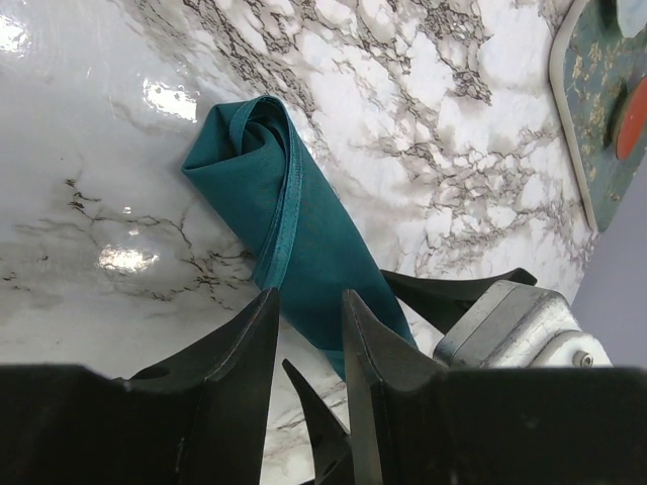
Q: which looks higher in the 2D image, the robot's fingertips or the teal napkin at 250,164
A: the teal napkin at 250,164
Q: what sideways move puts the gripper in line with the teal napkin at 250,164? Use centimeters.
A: left: 2.9
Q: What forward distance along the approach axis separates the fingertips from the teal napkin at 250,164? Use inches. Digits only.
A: 2.6
